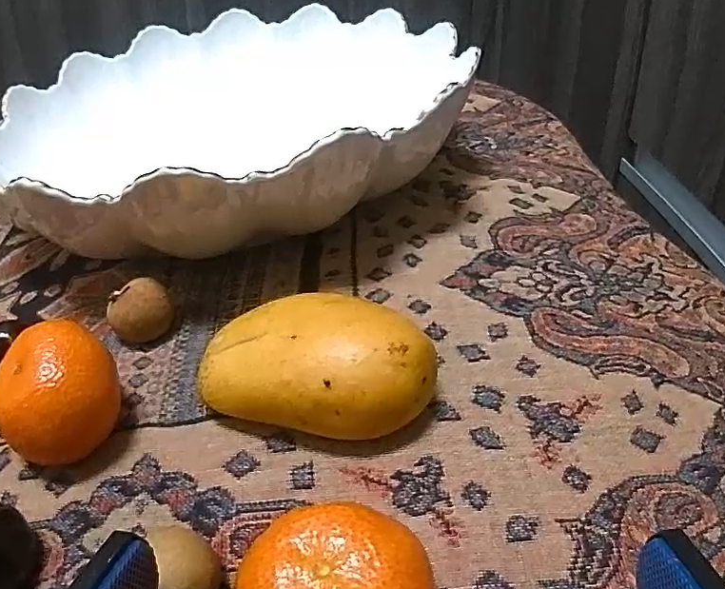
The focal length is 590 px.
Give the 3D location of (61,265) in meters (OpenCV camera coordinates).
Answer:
(-0.154, -0.019, 0.272)

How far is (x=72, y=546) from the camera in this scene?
14.9 cm

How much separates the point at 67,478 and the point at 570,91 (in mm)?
600

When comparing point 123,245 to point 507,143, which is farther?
point 507,143

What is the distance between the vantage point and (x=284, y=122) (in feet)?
1.22

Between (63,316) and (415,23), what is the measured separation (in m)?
0.70

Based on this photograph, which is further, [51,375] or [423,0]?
[423,0]

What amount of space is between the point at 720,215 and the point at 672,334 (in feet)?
0.74

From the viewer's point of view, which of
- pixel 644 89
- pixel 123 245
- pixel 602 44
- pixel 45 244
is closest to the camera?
pixel 123 245

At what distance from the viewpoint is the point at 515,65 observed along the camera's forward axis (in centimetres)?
74.1

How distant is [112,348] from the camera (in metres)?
0.22

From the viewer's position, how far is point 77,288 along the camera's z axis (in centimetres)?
25.5

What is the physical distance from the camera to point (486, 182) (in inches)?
12.19

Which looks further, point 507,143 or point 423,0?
point 423,0

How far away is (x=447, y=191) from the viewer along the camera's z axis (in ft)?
0.98

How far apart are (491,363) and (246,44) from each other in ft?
1.06

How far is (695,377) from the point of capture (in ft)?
0.63

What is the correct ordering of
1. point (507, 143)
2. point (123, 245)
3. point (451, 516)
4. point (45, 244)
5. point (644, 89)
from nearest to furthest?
1. point (451, 516)
2. point (123, 245)
3. point (45, 244)
4. point (507, 143)
5. point (644, 89)

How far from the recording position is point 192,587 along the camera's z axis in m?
0.13

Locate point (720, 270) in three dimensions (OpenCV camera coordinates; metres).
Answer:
(0.260, -0.024, 0.373)

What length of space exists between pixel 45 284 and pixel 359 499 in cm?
19.5

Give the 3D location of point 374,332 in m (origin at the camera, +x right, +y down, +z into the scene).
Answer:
(0.003, 0.011, 0.169)

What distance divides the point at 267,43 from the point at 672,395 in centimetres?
36.0
